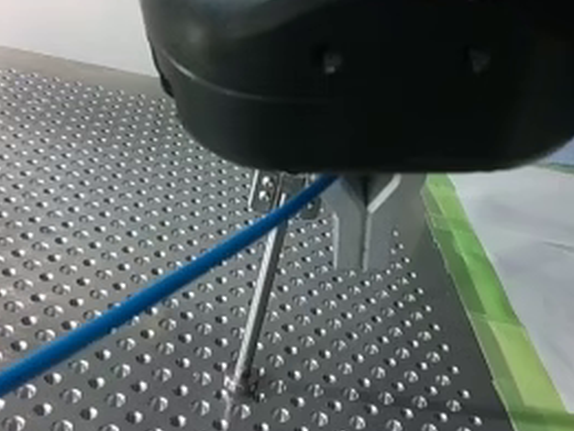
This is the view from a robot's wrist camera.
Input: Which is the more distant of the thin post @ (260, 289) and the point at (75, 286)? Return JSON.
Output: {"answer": "point at (75, 286)"}
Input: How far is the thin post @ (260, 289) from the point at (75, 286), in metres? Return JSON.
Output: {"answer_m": 0.128}
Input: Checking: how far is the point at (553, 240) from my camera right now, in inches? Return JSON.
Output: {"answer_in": 24.2}
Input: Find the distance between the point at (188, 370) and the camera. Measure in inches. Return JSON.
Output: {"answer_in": 13.7}
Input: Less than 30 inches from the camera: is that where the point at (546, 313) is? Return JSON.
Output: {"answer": true}
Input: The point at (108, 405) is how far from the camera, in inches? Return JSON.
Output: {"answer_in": 12.4}
